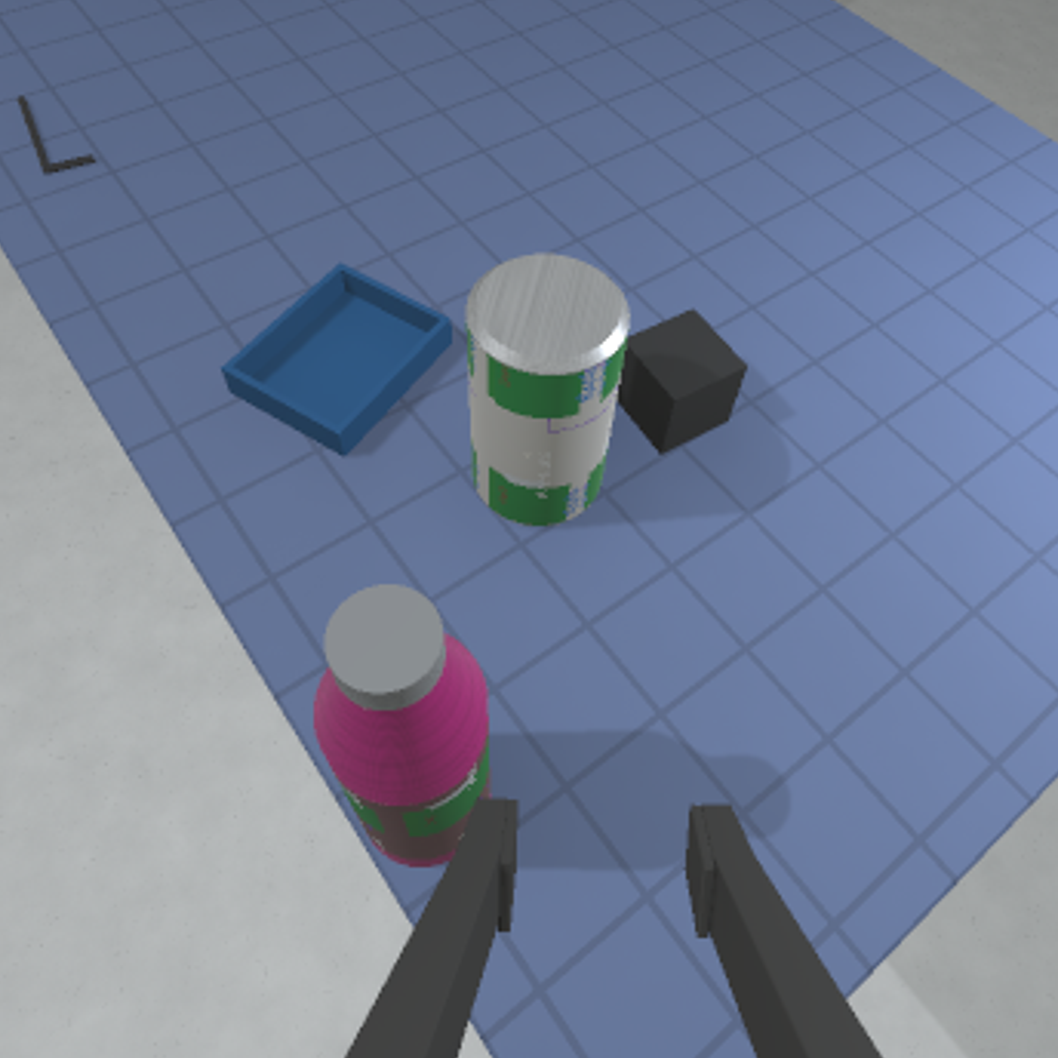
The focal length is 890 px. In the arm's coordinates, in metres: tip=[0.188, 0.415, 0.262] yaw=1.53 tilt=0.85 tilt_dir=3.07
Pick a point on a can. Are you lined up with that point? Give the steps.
Can: pixel (542, 385)
Spot straight below the gripper: (553, 944)
Error right in the image ≈ -0.017 m
Error up in the image ≈ 0.181 m
Image right, in the arm's axes = (cos(yaw), sin(yaw)) = (cos(1.53), sin(1.53)) = (0.041, 0.999)
Image up, in the arm's axes = (-sin(yaw), cos(yaw)) = (-0.999, 0.041)
Move = error right * image right + error up * image up = -0.017 * (0.041, 0.999) + 0.181 * (-0.999, 0.041) = (-0.182, -0.010) m
Target = tip + move = (0.188, 0.415) + (-0.182, -0.010) = (0.006, 0.405) m
Distance to move = sqrt((-0.182)^2 + (-0.010)^2) = 0.182 m
Lined up (within 0.02 m)? 0.182 >= 0.02, so no
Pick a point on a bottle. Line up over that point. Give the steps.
Bottle: pixel (404, 724)
Spot straight below the gripper: (553, 944)
Error right in the image ≈ -0.049 m
Error up in the image ≈ 0.037 m
Image right, in the arm's axes = (cos(yaw), sin(yaw)) = (cos(1.53), sin(1.53)) = (0.041, 0.999)
Image up, in the arm's axes = (-sin(yaw), cos(yaw)) = (-0.999, 0.041)
Move = error right * image right + error up * image up = -0.049 * (0.041, 0.999) + 0.037 * (-0.999, 0.041) = (-0.039, -0.047) m
Target = tip + move = (0.188, 0.415) + (-0.039, -0.047) = (0.149, 0.368) m
Distance to move = sqrt((-0.039)^2 + (-0.047)^2) = 0.061 m
Lined up already (within 0.02 m)? 0.061 >= 0.02, so no
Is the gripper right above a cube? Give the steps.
Cube: pixel (678, 379)
Spot straight below the gripper: (553, 944)
Error right in the image ≈ 0.049 m
Error up in the image ≈ 0.245 m
Image right, in the arm's axes = (cos(yaw), sin(yaw)) = (cos(1.53), sin(1.53)) = (0.041, 0.999)
Image up, in the arm's axes = (-sin(yaw), cos(yaw)) = (-0.999, 0.041)
Move = error right * image right + error up * image up = 0.049 * (0.041, 0.999) + 0.245 * (-0.999, 0.041) = (-0.243, 0.059) m
Target = tip + move = (0.188, 0.415) + (-0.243, 0.059) = (-0.055, 0.474) m
Distance to move = sqrt((-0.243)^2 + 0.059^2) = 0.250 m
Lined up (within 0.02 m)? 0.250 >= 0.02, so no
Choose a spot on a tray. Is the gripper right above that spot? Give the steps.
Tray: pixel (339, 358)
Spot straight below the gripper: (553, 944)
Error right in the image ≈ -0.129 m
Error up in the image ≈ 0.281 m
Image right, in the arm's axes = (cos(yaw), sin(yaw)) = (cos(1.53), sin(1.53)) = (0.041, 0.999)
Image up, in the arm's axes = (-sin(yaw), cos(yaw)) = (-0.999, 0.041)
Move = error right * image right + error up * image up = -0.129 * (0.041, 0.999) + 0.281 * (-0.999, 0.041) = (-0.286, -0.117) m
Target = tip + move = (0.188, 0.415) + (-0.286, -0.117) = (-0.098, 0.298) m
Distance to move = sqrt((-0.286)^2 + (-0.117)^2) = 0.309 m
Lined up (within 0.02 m)? 0.309 >= 0.02, so no
